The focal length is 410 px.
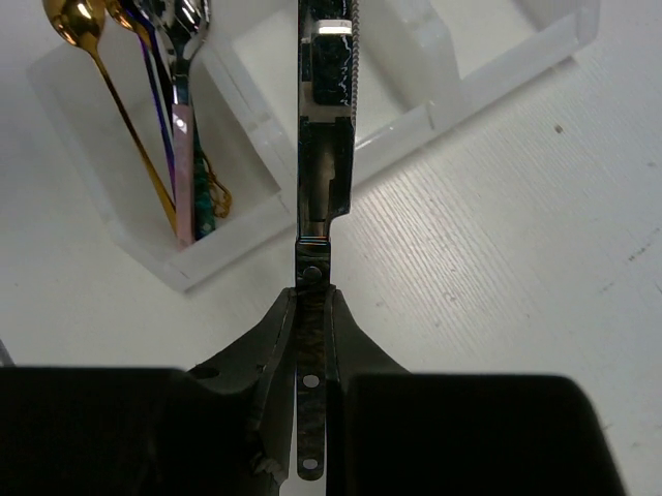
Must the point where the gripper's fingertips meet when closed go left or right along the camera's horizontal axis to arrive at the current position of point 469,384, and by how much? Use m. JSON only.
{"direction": "right", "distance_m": 0.018}

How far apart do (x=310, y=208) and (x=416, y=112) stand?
183mm

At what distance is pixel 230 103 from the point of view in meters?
0.261

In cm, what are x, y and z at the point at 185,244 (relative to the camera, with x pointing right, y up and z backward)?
(-11.4, 0.8, -31.7)

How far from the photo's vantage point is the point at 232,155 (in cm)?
33.7

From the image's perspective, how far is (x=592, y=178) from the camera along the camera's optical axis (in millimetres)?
311

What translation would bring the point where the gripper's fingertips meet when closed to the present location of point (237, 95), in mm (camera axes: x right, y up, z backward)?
(-54, 119, -111)

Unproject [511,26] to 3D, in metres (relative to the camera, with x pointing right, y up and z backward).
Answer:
(0.145, 0.184, -0.323)

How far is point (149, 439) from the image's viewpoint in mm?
31

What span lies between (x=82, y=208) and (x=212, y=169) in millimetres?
122

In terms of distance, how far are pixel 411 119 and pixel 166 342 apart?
10.22 inches

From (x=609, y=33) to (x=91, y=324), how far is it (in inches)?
19.06

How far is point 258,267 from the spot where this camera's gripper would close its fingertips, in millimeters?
189

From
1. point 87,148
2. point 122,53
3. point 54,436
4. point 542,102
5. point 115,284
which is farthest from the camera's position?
point 115,284

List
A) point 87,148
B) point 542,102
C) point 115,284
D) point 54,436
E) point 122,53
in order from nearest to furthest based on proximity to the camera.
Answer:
point 54,436
point 87,148
point 122,53
point 542,102
point 115,284

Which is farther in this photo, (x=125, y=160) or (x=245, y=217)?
(x=125, y=160)

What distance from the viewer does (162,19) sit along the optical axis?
0.249m

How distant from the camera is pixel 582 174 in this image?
312 mm

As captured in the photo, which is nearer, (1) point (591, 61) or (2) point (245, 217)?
(2) point (245, 217)

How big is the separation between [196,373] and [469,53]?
0.340 metres

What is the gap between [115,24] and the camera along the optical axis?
0.278 m

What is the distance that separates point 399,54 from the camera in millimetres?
284

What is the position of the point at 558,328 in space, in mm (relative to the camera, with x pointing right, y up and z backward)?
(172, -56, -305)

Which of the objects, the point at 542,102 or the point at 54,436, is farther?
the point at 542,102

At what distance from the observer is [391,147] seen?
29.0 cm

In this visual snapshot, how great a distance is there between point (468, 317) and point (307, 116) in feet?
0.785

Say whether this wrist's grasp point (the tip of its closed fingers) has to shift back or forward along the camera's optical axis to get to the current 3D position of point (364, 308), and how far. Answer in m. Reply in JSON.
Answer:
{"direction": "forward", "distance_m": 0.171}
